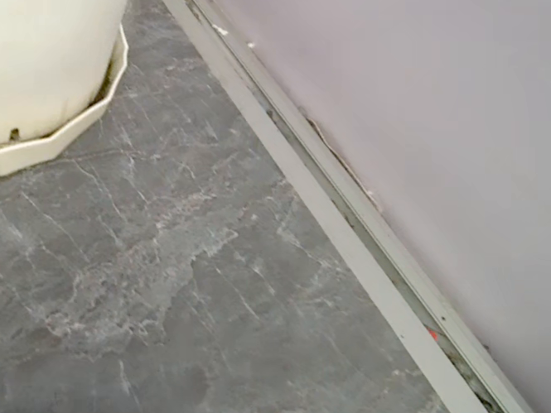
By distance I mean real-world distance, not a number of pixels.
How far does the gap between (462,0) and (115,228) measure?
0.19 meters

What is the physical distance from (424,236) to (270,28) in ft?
0.51

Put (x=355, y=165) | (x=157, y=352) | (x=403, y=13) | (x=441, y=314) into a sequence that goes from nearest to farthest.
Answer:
(x=157, y=352) → (x=441, y=314) → (x=403, y=13) → (x=355, y=165)

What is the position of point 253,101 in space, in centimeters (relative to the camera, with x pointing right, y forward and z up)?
(-1.5, 32.1, 5.5)

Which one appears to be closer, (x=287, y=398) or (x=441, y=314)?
(x=287, y=398)

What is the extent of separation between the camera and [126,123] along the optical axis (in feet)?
0.88

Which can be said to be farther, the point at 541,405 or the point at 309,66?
the point at 309,66

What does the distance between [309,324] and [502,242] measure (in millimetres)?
104

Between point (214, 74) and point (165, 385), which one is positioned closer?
point (165, 385)

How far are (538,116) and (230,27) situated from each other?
17.2 centimetres

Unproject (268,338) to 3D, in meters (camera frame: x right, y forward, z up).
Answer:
(-0.005, 0.236, -0.050)

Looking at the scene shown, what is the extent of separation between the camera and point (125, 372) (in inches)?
7.80

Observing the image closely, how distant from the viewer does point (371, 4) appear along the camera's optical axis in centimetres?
32.3

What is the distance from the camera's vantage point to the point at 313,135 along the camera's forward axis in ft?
1.07

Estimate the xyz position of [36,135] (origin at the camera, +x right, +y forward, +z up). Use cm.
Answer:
(-10.0, 21.8, 2.8)

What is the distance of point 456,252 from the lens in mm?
314

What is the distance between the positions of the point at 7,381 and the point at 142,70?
0.18 metres

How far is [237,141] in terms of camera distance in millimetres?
296

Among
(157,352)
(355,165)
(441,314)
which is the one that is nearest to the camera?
(157,352)

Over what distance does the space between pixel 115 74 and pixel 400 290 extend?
16.5 cm

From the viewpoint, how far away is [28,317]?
192mm

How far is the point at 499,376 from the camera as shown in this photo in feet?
0.92

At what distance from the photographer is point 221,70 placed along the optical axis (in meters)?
0.33
